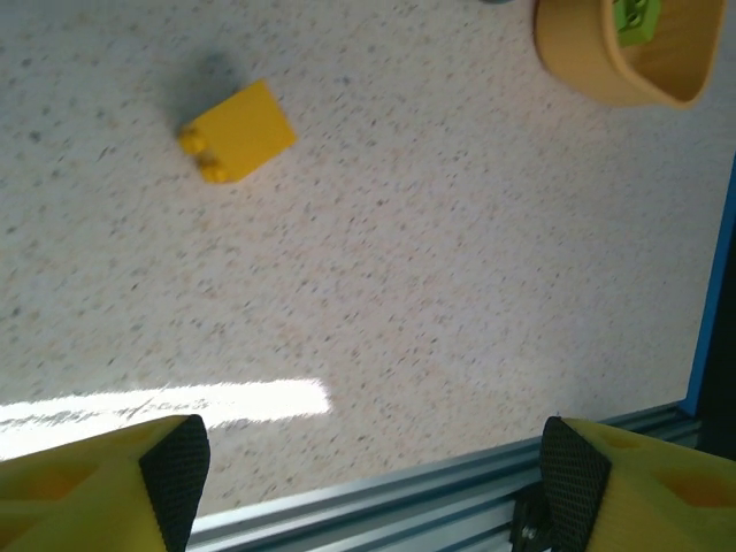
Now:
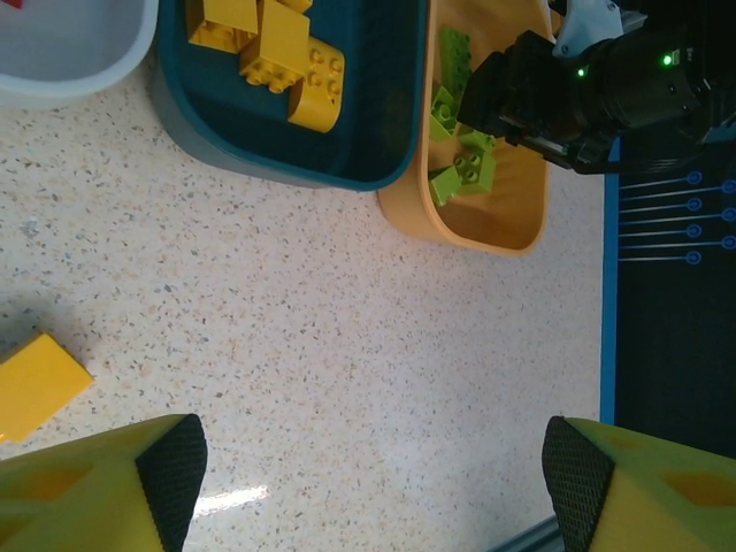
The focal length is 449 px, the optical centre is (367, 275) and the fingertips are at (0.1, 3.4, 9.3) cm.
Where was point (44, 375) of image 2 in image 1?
[257, 121]
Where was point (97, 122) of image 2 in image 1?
out of view
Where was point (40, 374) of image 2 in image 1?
[255, 119]
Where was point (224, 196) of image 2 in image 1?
out of view
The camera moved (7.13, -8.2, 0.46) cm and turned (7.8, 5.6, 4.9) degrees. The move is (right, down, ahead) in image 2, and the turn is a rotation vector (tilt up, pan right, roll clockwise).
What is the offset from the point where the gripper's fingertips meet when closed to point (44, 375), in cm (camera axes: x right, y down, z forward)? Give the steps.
Same point in image 1: (257, 121)
Lens distortion: small
Corrected for the turn = (257, 121) rotated by (-7.8, -5.6, -4.9) degrees = (204, 195)
Parallax in y = 195 − 375 = -180 px
Pixels from centre = 195 − 275 = -80 px
Depth = (focal length × move down − pixels from centre × move ahead) / parallax = (449 × (-8.2) − (-80) × 0.46) / (-180) = (-3681.8 − (-36.8)) / (-180) = -3645 / (-180) = 20.2 cm
Right of the camera ≈ -14.8 cm
Down from the camera ≈ 4.6 cm
From the fingertips = (right, down, depth) − fingertips = (-14.8, 4.6, 20.2) − (0.1, 3.4, 9.3) = (-14.9, 1.2, 10.9) cm
Between the fingers? no
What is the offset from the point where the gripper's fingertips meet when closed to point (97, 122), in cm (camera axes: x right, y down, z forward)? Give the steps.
Same point in image 1: out of view, so can't triangulate
Depth by eye ≈ 24.0 cm
Right of the camera ≈ -14.7 cm
Down from the camera ≈ -8.3 cm
From the fingertips = (right, down, depth) − fingertips = (-14.7, -8.3, 24.0) − (0.1, 3.4, 9.3) = (-14.8, -11.7, 14.7) cm
Between the fingers? no
